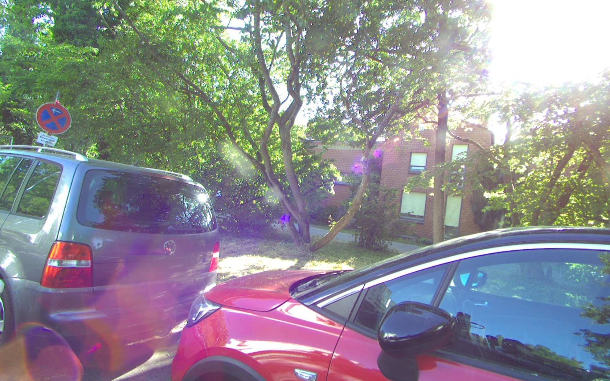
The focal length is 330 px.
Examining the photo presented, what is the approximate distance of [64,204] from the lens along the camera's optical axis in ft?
7.46

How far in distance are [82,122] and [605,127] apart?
9045 mm

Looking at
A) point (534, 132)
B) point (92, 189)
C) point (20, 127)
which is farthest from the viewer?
point (20, 127)

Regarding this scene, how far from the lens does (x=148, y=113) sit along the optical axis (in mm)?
9106

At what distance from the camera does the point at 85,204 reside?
95.9 inches

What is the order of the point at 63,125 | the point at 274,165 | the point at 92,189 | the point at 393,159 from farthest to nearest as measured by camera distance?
1. the point at 393,159
2. the point at 274,165
3. the point at 63,125
4. the point at 92,189

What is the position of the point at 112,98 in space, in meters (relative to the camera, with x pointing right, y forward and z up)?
(-3.91, 6.78, 1.81)

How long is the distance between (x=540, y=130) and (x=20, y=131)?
16873mm

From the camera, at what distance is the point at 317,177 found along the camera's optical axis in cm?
880

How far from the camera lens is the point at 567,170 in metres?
7.67

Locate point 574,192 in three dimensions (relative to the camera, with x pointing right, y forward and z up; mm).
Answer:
(6528, 7786, -45)

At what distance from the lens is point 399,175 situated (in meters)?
19.6

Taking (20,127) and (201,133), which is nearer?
(201,133)

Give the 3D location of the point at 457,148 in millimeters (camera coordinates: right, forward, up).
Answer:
(8528, 18175, 2234)

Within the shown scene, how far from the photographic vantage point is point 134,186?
2699mm

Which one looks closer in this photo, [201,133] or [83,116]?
[83,116]

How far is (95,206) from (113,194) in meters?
0.16

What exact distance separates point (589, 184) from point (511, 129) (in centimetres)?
605

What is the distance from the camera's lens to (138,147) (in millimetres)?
8034

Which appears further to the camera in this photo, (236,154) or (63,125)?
(236,154)

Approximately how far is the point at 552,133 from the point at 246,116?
21.6 ft

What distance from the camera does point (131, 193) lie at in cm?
272

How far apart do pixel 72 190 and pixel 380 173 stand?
65.8 ft
